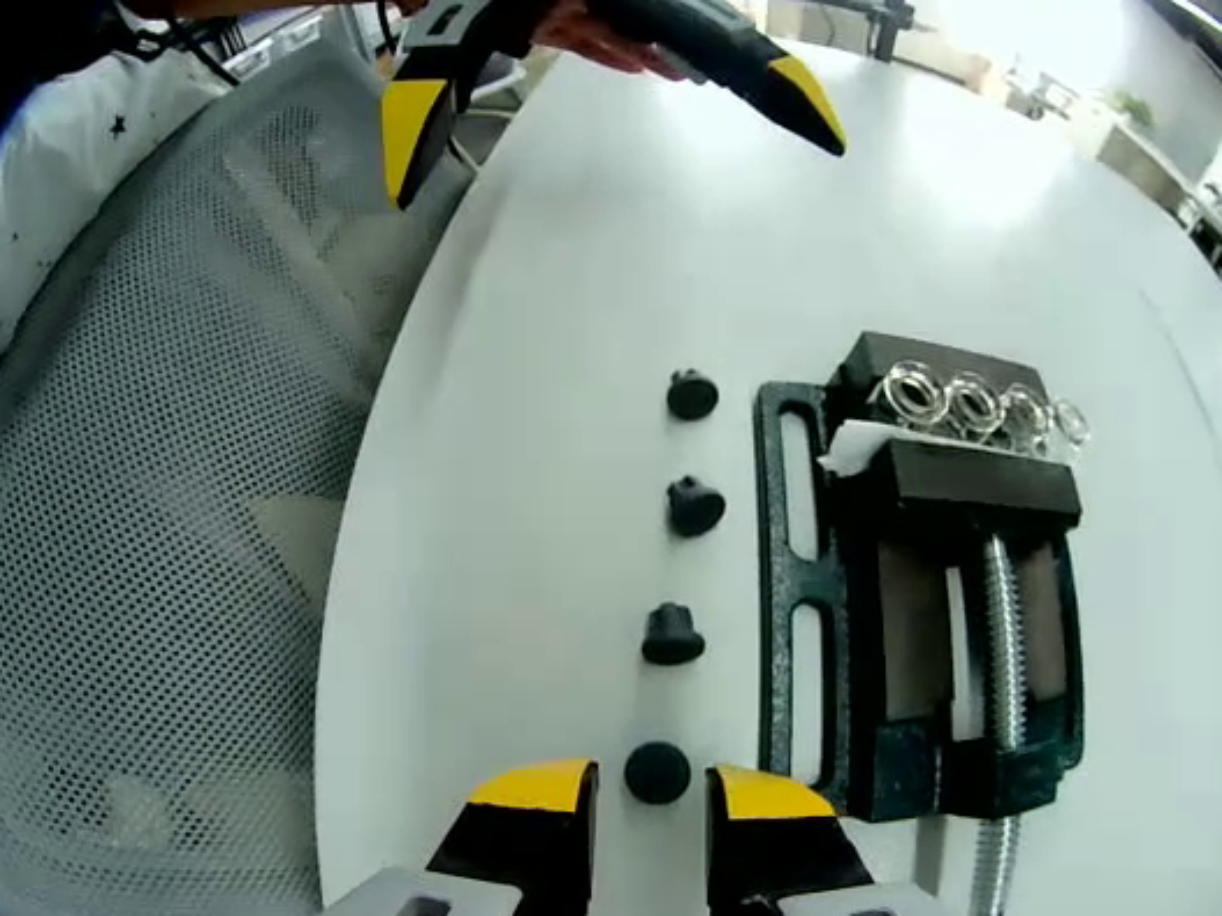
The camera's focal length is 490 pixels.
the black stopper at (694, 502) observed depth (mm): 152
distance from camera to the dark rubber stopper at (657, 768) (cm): 13
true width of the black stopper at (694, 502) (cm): 2
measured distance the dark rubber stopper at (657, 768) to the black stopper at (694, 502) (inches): 3
